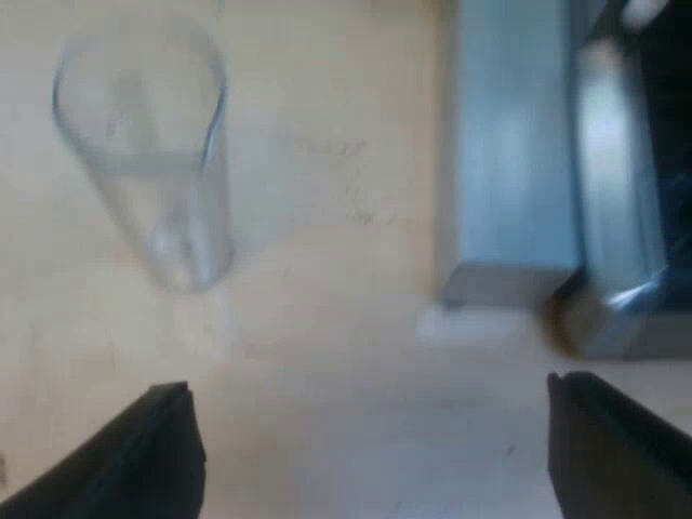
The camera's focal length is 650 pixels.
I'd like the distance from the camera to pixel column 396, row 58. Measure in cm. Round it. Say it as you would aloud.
thirty-six centimetres

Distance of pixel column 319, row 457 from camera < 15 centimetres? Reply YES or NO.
NO

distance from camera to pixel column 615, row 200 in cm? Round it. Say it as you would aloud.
twenty-eight centimetres

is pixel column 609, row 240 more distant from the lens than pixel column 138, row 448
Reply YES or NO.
YES

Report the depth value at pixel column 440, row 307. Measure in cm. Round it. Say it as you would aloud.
thirty-one centimetres

